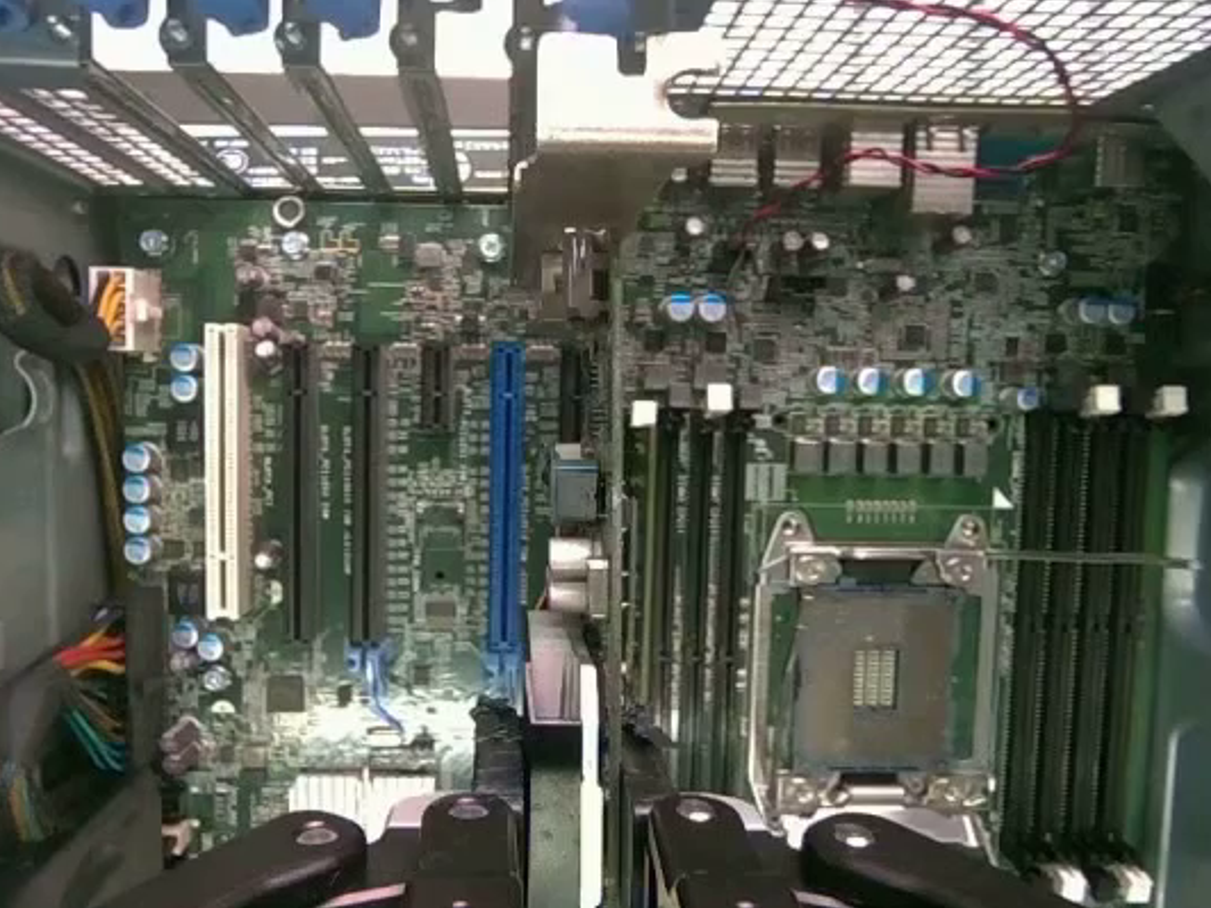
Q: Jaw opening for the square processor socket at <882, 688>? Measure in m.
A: about 0.06 metres
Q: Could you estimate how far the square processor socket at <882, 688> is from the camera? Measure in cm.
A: about 28 centimetres
